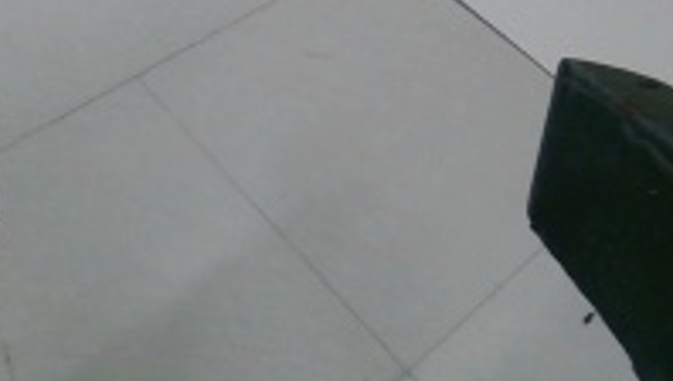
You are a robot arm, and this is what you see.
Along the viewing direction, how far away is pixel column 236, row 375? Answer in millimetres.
Approx. 144 millimetres.
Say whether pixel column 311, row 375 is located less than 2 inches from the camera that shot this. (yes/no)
No.
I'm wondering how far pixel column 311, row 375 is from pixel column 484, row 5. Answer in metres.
Approx. 0.120 metres.
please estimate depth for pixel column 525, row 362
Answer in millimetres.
Approx. 161 millimetres.
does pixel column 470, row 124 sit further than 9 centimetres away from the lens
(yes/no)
Yes.
